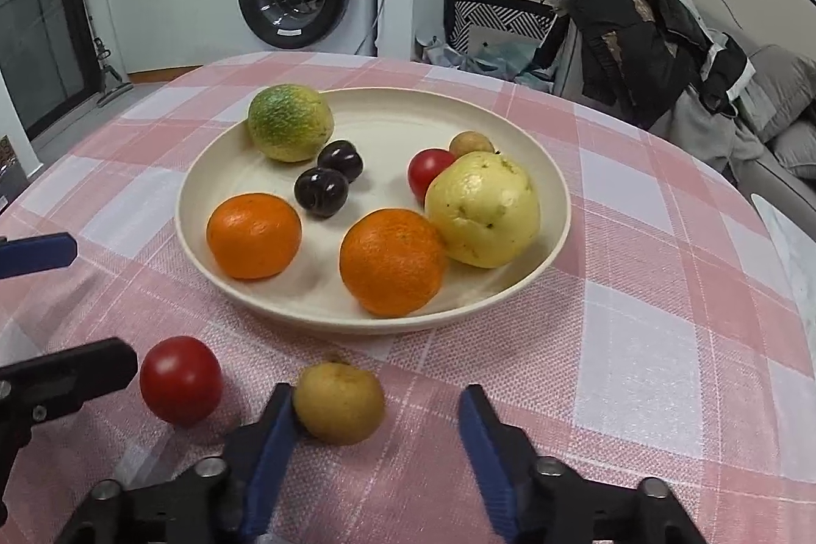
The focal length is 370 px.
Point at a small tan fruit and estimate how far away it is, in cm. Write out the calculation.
Location: (340, 401)
Endpoints: (293, 390), (384, 417)
Size in pixels = √((384 - 293)² + (417 - 390)²) = 95 px
Real size ≈ 2.9 cm
Depth = focal length · real size / size in pixels = 370 · 2.9 / 95 = 11.3 cm
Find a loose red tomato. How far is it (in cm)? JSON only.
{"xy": [180, 379], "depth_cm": 10.3}
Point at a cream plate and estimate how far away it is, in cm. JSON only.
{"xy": [552, 249], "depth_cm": 13.3}
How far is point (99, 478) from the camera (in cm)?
10.2
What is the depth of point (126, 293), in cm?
15.6
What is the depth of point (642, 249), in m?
0.17
